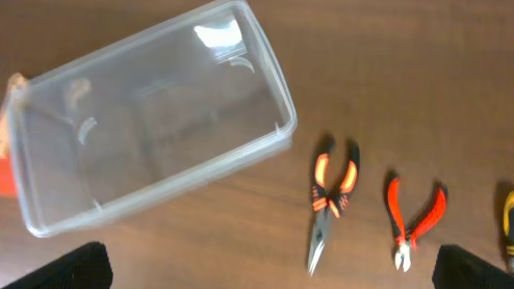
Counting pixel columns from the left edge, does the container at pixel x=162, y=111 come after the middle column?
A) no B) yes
A
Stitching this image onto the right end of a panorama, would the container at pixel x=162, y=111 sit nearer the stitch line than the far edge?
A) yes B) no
A
